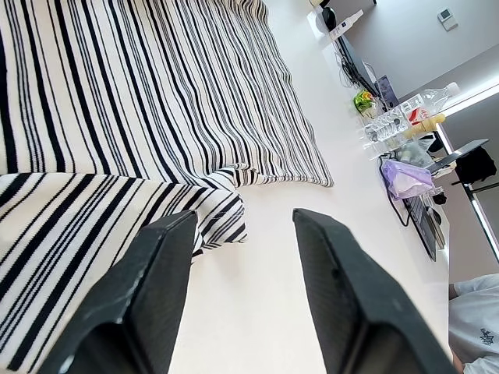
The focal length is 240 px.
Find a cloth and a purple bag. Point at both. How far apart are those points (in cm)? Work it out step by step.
Cloth: at (144, 108), depth ≈ 16.2 cm
Purple bag: at (408, 181), depth ≈ 61.5 cm
Difference across the image ≈ 48.6 cm
Depth difference = 61.5 − 16.2 = 45.3 cm
Total distance = √(difference across the image² + depth difference²) = √(48.6² + 45.3²) = 66.4 cm
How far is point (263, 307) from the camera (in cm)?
17.5
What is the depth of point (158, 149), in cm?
15.8
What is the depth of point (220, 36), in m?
0.27
